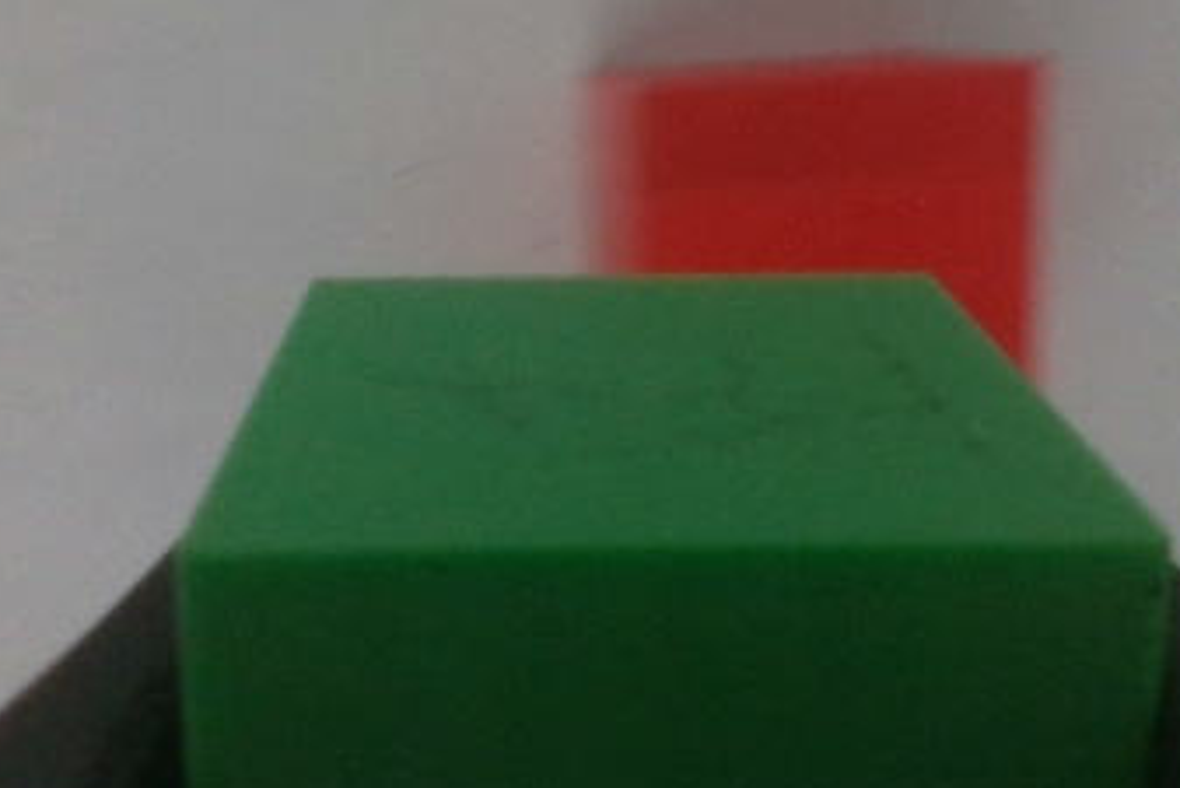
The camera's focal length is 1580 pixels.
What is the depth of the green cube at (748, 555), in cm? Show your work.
True size ~ 5.8 cm
Edge pixels: (180, 555), (1167, 555)
Apparent size = 1167 - 180 = 987 px
Distance = focal length * true size / apparent size = 1580 * 5.8 / 987 = 9.3 cm
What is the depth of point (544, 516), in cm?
9.5
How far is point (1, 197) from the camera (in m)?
0.226
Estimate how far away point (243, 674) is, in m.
0.090
